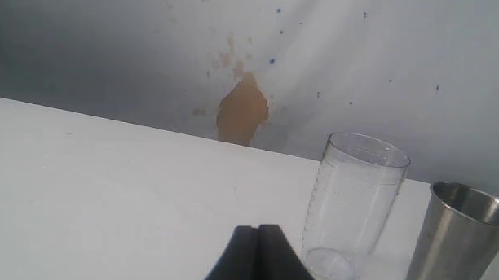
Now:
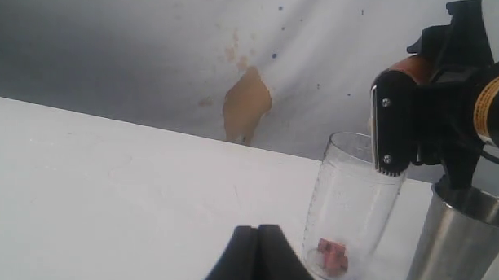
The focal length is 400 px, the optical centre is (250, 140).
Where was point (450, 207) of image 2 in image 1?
[448, 207]
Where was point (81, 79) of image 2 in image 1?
[79, 80]
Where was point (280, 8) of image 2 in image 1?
[278, 11]
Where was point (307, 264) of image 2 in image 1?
[306, 264]
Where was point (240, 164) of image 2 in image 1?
[239, 165]
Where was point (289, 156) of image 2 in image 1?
[288, 157]
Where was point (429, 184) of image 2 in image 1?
[427, 184]
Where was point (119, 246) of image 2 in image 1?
[118, 246]
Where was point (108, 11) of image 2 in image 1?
[106, 13]
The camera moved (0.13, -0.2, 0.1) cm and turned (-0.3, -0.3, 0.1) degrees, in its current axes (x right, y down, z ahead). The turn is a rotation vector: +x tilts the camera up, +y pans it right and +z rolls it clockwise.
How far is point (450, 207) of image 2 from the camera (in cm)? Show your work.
Match in image 1: (448, 207)
Lens distortion: small
With the camera's turn undone = (448, 207) rotated by (0.3, 0.3, -0.1) degrees = (451, 205)
Shift in y = 205 - 207 = -2 px, too small to triangulate
Depth by eye: about 39.4 cm
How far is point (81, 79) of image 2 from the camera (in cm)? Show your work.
Match in image 1: (79, 80)
Lens distortion: small
With the camera's turn undone = (79, 80) rotated by (0.3, 0.3, -0.1) degrees = (81, 78)
Shift in y = 78 - 79 = -1 px, too small to triangulate
Depth by eye: about 86.8 cm
